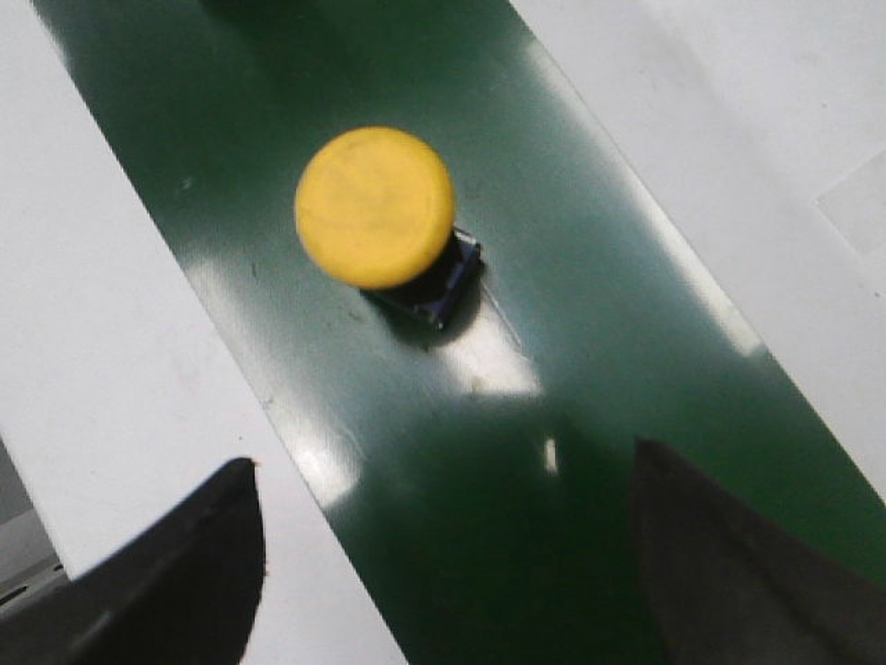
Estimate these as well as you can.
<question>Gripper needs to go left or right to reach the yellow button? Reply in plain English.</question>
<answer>From the hand's current position, the yellow button is to the left.</answer>
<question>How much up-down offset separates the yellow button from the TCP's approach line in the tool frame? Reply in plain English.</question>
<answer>In the end effector frame, the vertical misalignment between the approach axis and the yellow button is 0.042 metres up.</answer>
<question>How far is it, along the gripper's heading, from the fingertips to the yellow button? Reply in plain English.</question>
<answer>In the gripper's forward direction, the gap from the tips to the yellow button measures 0.058 metres.</answer>
